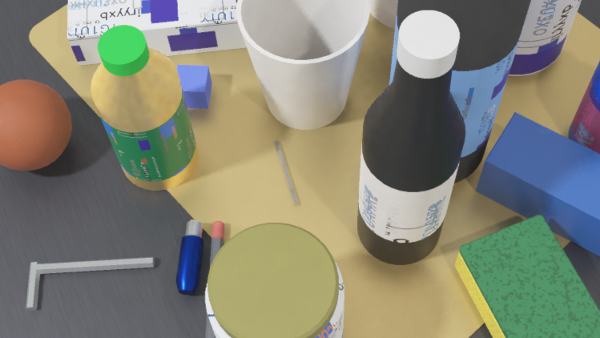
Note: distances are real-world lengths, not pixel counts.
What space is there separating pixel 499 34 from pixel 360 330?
0.227 m

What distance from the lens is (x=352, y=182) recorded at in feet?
2.220

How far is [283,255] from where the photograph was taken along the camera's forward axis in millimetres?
543

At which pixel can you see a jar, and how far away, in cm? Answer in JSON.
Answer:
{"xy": [275, 295], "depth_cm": 53.1}

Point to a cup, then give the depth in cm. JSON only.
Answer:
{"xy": [304, 29], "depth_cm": 69.3}

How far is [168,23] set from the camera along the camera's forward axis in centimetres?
70.2

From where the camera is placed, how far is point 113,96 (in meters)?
0.582

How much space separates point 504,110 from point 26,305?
1.245 ft

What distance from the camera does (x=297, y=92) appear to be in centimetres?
63.8

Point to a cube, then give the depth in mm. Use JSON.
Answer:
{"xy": [195, 85], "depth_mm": 692}

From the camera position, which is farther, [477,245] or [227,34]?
[227,34]

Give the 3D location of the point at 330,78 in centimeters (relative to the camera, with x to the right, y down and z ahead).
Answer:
(2.1, -6.2, 62.5)

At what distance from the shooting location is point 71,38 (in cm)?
70.0

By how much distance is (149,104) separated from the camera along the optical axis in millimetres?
586

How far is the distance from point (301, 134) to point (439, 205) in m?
0.158

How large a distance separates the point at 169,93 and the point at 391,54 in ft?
0.695

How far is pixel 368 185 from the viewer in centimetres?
56.7

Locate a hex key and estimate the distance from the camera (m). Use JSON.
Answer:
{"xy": [77, 267], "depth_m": 0.646}

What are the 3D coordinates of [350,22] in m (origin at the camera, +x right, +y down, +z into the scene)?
(0.036, -0.105, 0.658)

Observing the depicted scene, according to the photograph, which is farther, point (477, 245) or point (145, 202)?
point (145, 202)
